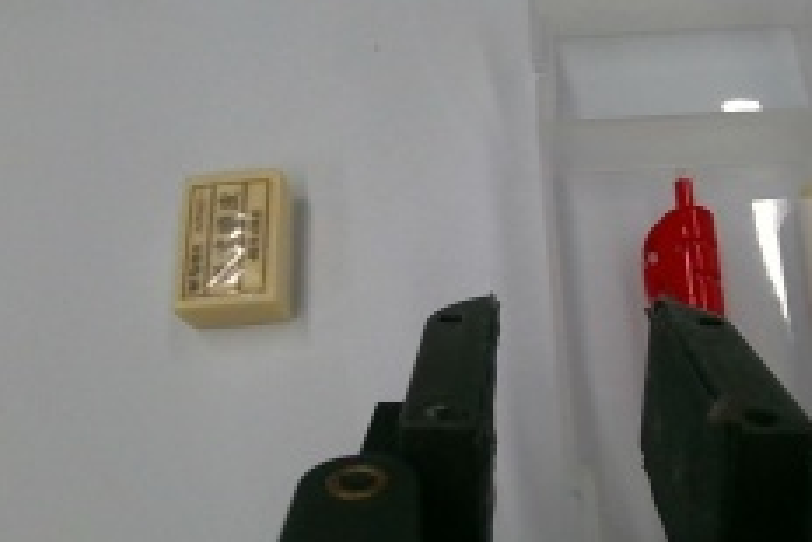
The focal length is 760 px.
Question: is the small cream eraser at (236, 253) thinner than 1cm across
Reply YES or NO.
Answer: NO.

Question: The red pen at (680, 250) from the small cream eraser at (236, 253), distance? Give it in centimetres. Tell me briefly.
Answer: It's about 9.4cm.

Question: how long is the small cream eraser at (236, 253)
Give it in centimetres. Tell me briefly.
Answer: Around 3.4cm long.

